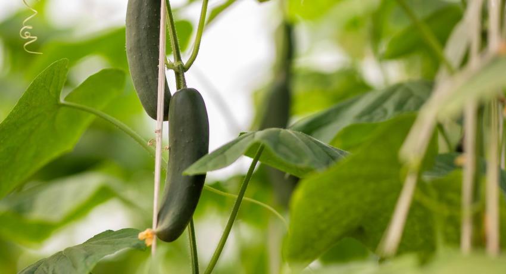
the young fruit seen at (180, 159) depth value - 35.2 inches
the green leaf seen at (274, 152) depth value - 34.5 inches
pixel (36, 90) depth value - 43.3 inches
